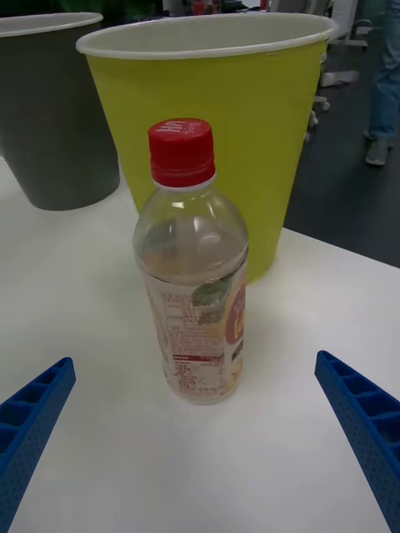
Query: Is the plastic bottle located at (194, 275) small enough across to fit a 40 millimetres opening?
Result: no
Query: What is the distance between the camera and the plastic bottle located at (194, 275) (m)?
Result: 0.170 metres
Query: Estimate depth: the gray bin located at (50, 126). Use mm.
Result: 415 millimetres
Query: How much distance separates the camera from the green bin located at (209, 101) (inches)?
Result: 8.5 inches
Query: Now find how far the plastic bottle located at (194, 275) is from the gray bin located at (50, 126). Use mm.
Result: 359 millimetres
